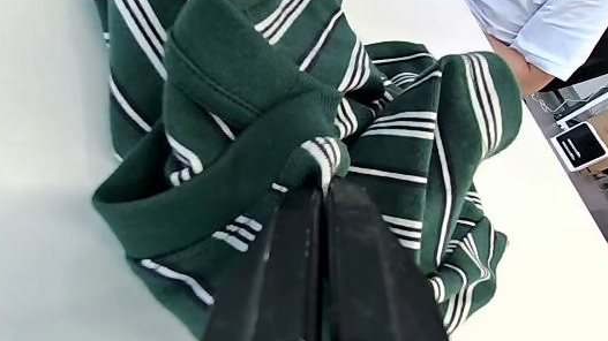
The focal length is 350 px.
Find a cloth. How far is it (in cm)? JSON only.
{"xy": [249, 95], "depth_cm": 10.5}
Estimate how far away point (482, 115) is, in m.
0.132
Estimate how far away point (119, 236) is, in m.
0.110
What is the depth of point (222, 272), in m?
0.104
